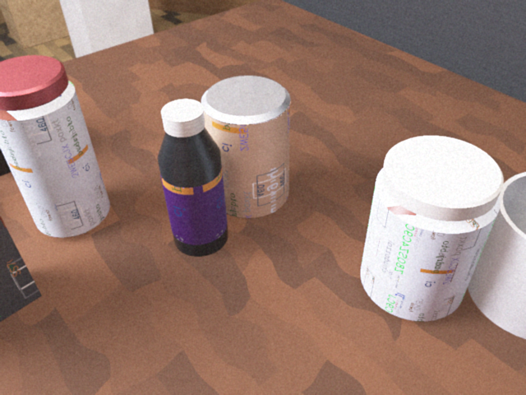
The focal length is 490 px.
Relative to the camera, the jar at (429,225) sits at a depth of 301 mm.
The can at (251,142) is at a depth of 391 mm.
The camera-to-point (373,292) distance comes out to 370 mm.
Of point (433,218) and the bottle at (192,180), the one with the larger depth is the bottle at (192,180).
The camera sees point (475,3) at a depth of 621 mm.
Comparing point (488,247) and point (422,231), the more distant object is point (488,247).
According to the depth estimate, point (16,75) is 360 mm from the camera.
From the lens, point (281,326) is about 366 mm away.
